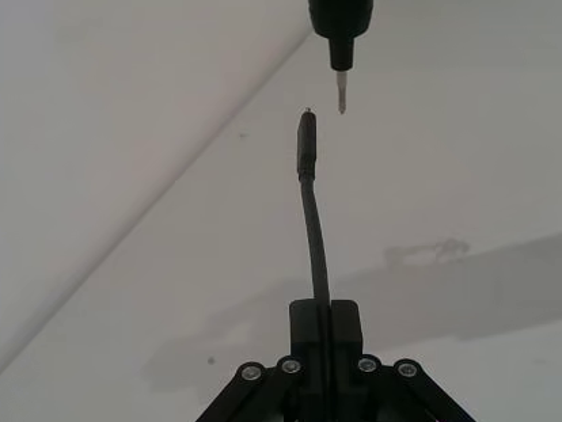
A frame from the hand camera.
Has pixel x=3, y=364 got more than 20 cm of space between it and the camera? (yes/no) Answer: yes
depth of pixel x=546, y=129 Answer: 47.5 cm
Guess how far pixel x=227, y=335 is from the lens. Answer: 35.1 cm
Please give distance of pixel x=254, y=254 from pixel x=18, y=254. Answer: 19.0 cm
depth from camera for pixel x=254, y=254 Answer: 41.6 cm
